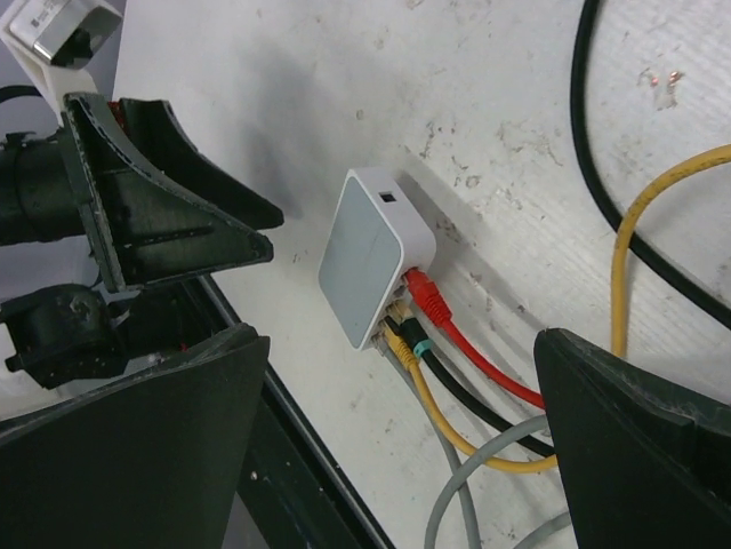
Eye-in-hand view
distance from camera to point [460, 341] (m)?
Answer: 0.250 m
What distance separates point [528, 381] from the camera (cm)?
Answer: 27.4 cm
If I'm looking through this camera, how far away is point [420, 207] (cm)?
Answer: 30.9 cm
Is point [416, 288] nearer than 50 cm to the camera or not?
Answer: yes
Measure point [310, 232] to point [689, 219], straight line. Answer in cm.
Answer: 26.1 cm
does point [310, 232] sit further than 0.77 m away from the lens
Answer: no
